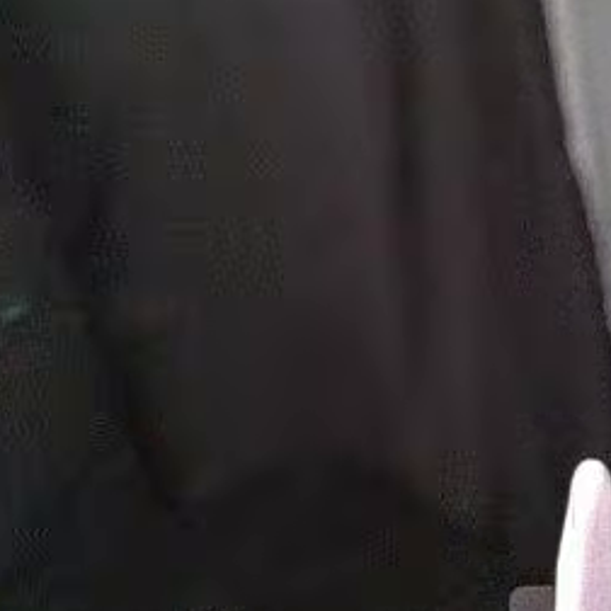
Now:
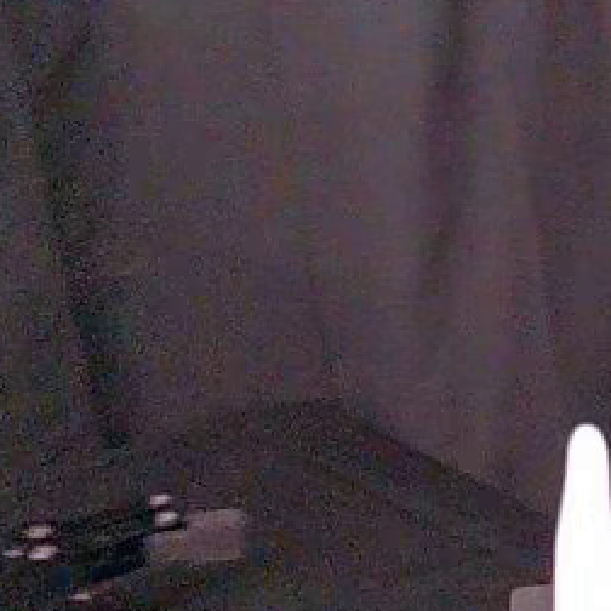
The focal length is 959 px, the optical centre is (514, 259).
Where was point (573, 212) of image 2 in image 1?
[524, 275]
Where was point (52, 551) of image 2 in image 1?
out of view
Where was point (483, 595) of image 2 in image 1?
out of view
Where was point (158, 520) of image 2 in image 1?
out of view
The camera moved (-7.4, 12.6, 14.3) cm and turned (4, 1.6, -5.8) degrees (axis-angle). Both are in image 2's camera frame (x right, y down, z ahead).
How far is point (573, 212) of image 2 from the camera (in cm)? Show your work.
In image 1: (524, 275)
Lens distortion: small
With the camera's turn undone = (524, 275) rotated by (-4, -1.6, 5.8) degrees = (492, 342)
Shift in y = 342 - 212 = 130 px
Pixels from centre = 342 - 259 = 83 px
Depth = (focal length × move down - pixels from centre × move ahead) / shift = (959 × 12.6 - 83 × 14.3) / 130 = (12083.4 - 1186.9) / 130 = 10896.5 / 130 = 83.8 cm
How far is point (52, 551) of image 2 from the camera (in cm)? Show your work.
In image 1: out of view, so can't triangulate
Depth by eye ≈ 32.7 cm
